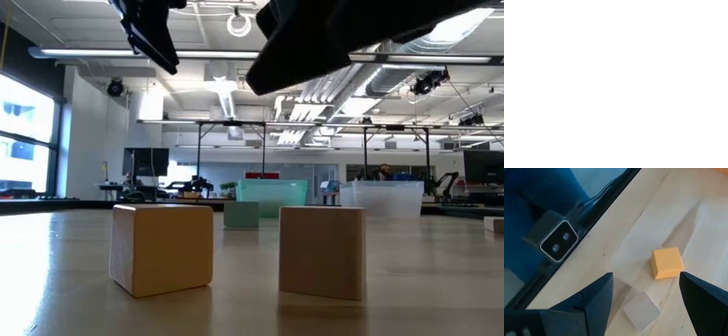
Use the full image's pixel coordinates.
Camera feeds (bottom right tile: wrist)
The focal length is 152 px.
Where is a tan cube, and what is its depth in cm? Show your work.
Pixel: (641, 309)
Opposite edges: (630, 320), (653, 301)
Span in the image = sqrt((653 - 630)^2 + (320 - 301)^2) = 30 px
Real span: about 2.9 cm
Distance = focal length * real span / span in the image = 152 * 2.9 / 30 = 14.7 cm
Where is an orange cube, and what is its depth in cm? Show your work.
Pixel: (667, 263)
Opposite edges: (651, 265), (681, 260)
Span in the image = sqrt((681 - 651)^2 + (265 - 260)^2) = 30 px
Real span: about 3.7 cm
Distance = focal length * real span / span in the image = 152 * 3.7 / 30 = 18.7 cm
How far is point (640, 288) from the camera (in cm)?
18.8
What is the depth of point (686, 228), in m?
0.227
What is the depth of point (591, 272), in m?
0.194
